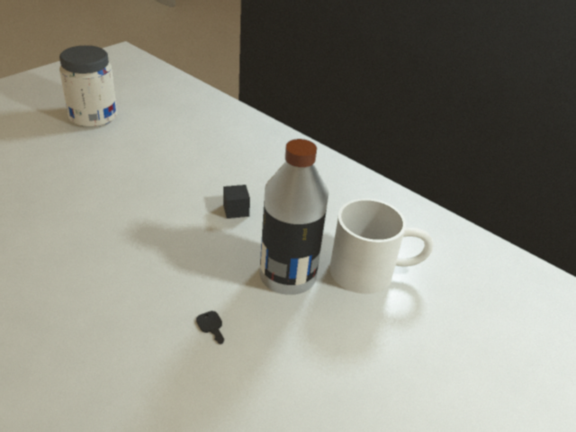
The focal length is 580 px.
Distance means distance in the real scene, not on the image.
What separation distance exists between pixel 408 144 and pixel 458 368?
0.67m

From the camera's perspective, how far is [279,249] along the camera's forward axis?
0.59m

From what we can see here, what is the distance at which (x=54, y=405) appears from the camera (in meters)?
0.51

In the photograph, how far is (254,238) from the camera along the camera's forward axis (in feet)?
2.29

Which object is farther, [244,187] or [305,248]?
[244,187]

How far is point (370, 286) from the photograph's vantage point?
633 millimetres

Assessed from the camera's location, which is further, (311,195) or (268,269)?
(268,269)

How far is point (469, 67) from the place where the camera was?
3.295 ft

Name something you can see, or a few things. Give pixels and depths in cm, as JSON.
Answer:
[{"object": "mug", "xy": [372, 256], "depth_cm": 60.5}, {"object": "key", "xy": [211, 325], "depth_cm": 58.6}, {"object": "jar", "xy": [87, 85], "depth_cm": 81.5}, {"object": "block", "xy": [236, 201], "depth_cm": 70.8}]

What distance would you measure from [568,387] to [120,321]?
1.462 ft

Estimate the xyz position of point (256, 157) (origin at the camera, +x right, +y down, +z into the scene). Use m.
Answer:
(-0.046, -0.083, 0.832)

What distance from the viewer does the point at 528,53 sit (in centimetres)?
92.6

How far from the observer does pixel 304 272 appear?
0.61 metres

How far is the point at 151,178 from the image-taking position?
2.543ft

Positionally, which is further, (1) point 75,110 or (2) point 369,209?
(1) point 75,110

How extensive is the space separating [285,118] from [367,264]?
2.677ft

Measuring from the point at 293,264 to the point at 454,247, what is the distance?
22.8 centimetres

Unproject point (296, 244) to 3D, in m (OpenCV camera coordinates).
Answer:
(0.009, 0.029, 0.584)
